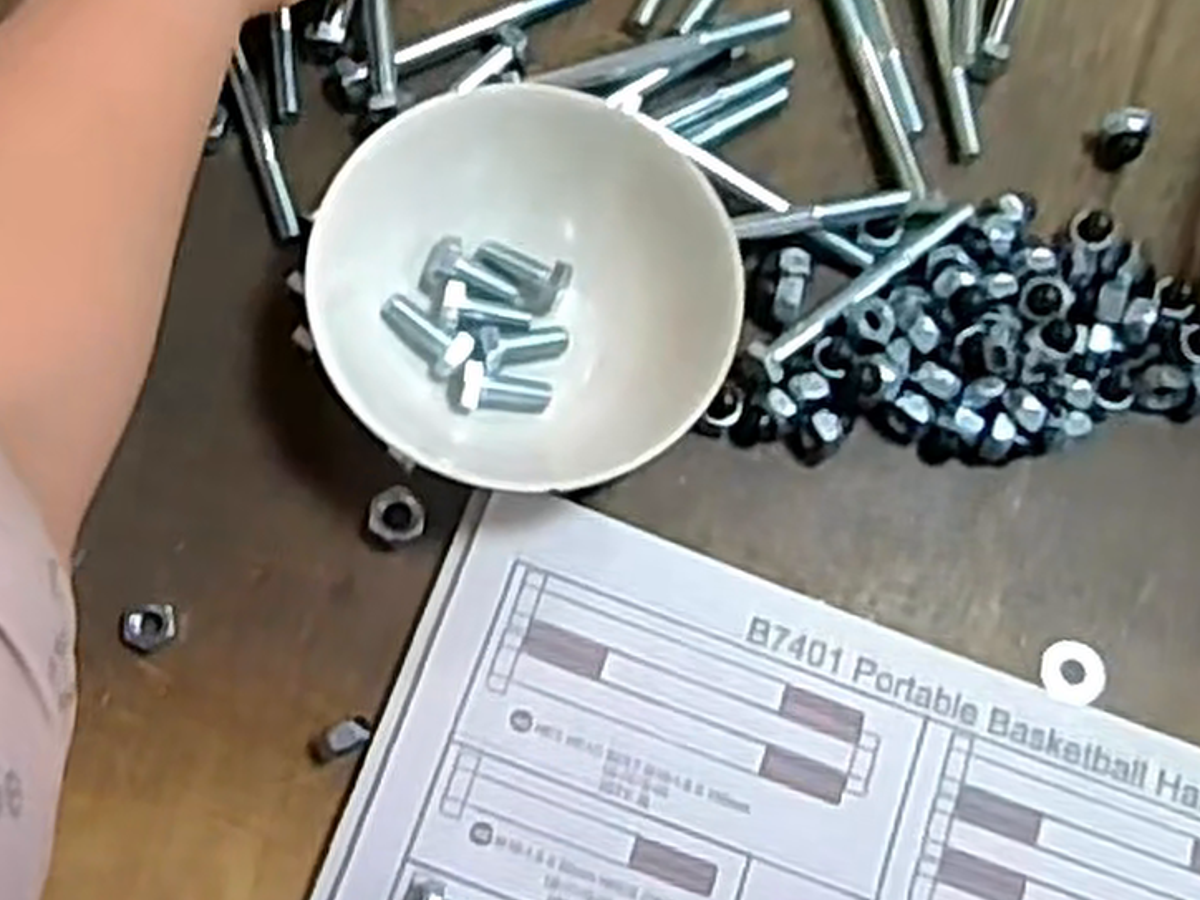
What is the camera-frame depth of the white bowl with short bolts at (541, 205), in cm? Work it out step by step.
Edges: (302, 288), (745, 288)
Physical size across the line of sight ≈ 14.6 cm
Size in the image = 745 − 302 = 443 px
Focal length ≈ 1300 px
Distance from the camera = focal length × physical size ÷ size in the image = 1300 × 14.6 ÷ 443 = 42.8 cm
